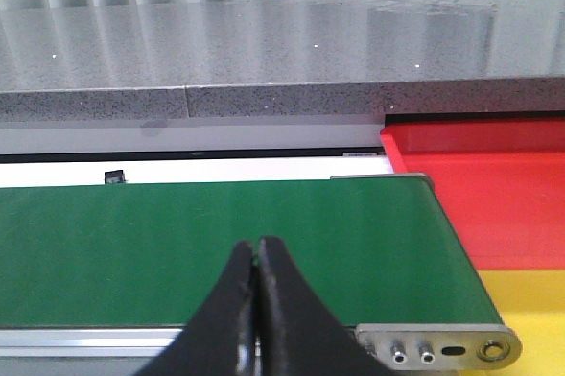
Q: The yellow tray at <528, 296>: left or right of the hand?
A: Right.
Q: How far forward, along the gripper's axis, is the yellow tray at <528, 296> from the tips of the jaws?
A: 0.173 metres.
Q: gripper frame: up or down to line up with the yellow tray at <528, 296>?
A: Down.
